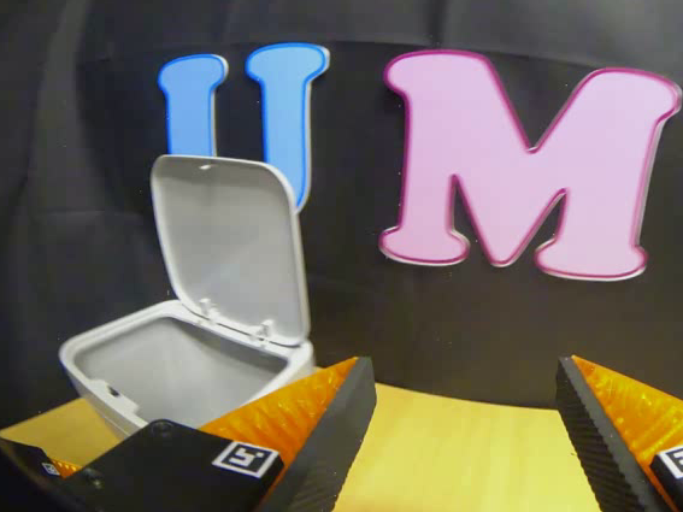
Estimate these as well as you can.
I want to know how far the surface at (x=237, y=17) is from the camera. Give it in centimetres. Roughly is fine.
51 centimetres
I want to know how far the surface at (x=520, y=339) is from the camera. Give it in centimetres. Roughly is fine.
53 centimetres
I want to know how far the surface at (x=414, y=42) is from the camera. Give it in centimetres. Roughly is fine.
42 centimetres
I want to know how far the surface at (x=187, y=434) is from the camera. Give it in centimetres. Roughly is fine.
9 centimetres
